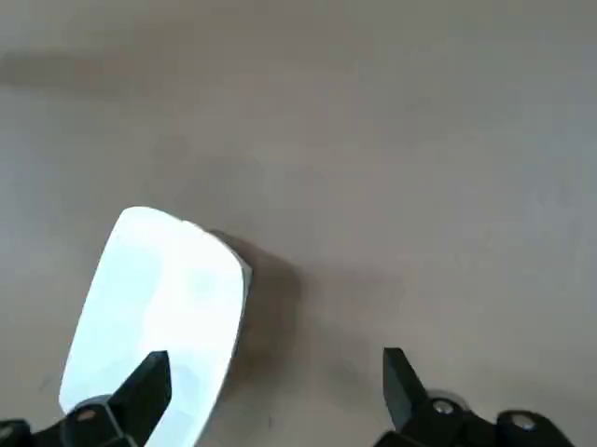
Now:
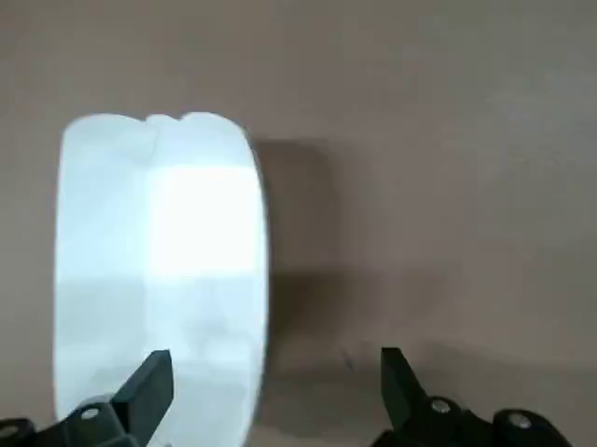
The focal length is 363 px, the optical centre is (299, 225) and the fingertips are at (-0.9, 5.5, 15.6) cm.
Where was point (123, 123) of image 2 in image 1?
[167, 219]
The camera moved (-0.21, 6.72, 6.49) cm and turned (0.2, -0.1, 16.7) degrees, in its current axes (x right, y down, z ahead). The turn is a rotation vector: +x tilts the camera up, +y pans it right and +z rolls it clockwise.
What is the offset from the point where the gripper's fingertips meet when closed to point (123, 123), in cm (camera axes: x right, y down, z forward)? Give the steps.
Same point in image 1: (167, 219)
Lens distortion: small
Without the rotation = (167, 219) rotated by (-0.2, 0.1, -16.7) degrees = (172, 258)
Shift in y = 258 − 123 = 135 px
Pixels from centre = 258 − 225 = 33 px
Depth = (focal length × move down − pixels from centre × move ahead) / shift = (363 × 6.72 − 33 × 6.49) / 135 = (2439.36 − 214.17) / 135 = 2225.19 / 135 = 16.5 cm
Right of the camera = (x − centre x) × depth / focal length = (123 − 299) × 16.5 / 363 = -8.0 cm
Down from the camera = (y − centre y) × depth / focal length = (123 − 225) × 16.5 / 363 = -4.6 cm
Offset = (right, down, depth) − fingertips = (-8.0, -4.6, 16.5) − (-0.9, 5.5, 15.6) = (-7.1, -10.1, 0.9) cm
Is that point where the fingertips would close? no
